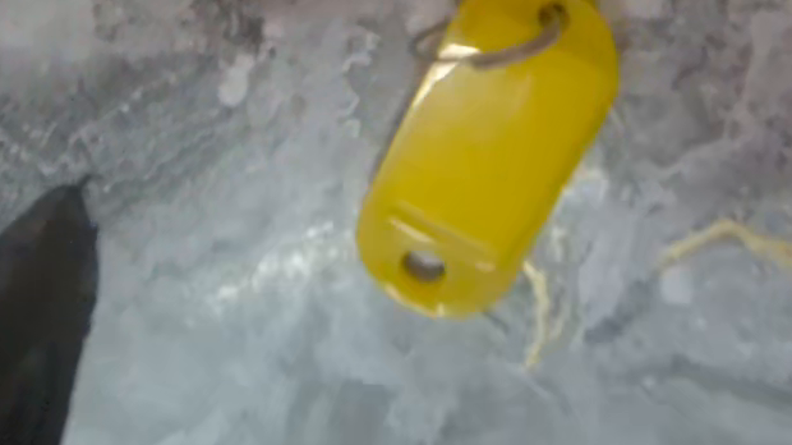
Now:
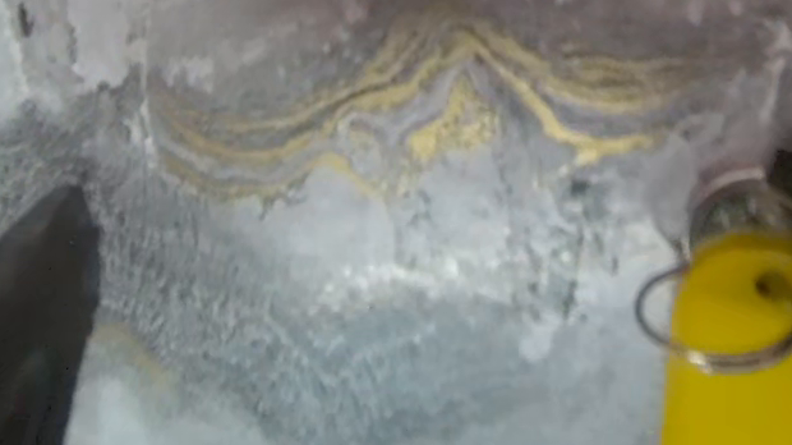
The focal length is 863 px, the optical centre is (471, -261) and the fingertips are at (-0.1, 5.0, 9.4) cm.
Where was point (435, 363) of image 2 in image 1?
[145, 128]
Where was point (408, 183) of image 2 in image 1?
out of view
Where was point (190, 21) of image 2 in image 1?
out of view
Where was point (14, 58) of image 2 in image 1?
out of view
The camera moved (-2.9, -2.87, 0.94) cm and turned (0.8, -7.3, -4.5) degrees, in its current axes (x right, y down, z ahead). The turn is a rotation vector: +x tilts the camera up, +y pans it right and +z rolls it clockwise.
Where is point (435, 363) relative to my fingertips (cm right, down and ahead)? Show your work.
Same point in image 1: (145, 128)
Lens distortion: small
Corrected for the turn = (145, 128) rotated by (-0.8, 7.3, 4.5) degrees = (235, 105)
Shift in y = 105 - 363 = -258 px
Pixels from centre = 105 - (-261) = 366 px
Depth = (focal length * move down - pixels from centre * move ahead) / shift = (863 * (-2.87) - 366 * 0.94) / (-258) = (-2476.81 - 344.04) / (-258) = -2820.85 / (-258) = 10.9 cm
Right of the camera: about -0.5 cm
Down from the camera: about 7.4 cm
From the fingertips = (right, down, depth) - fingertips = (-0.5, 7.4, 10.9) - (-0.1, 5.0, 9.4) = (-0.4, 2.4, 1.5) cm
Between the fingers? no
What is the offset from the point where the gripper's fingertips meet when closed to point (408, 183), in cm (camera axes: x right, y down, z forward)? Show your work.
Same point in image 1: out of view, so can't triangulate
Depth by eye: about 11.3 cm
Right of the camera: about -0.8 cm
Down from the camera: about 5.4 cm
From the fingertips = (right, down, depth) - fingertips = (-0.8, 5.4, 11.3) - (-0.1, 5.0, 9.4) = (-0.7, 0.4, 1.9) cm
Between the fingers? maybe
